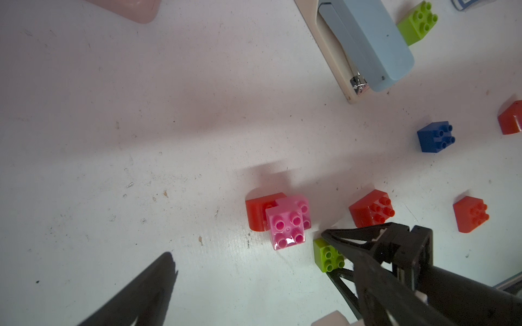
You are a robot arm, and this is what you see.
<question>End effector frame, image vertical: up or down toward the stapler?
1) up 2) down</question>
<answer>1) up</answer>
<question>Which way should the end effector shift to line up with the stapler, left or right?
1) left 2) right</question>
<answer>2) right</answer>
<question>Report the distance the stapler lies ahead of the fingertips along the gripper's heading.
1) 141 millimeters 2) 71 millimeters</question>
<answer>1) 141 millimeters</answer>
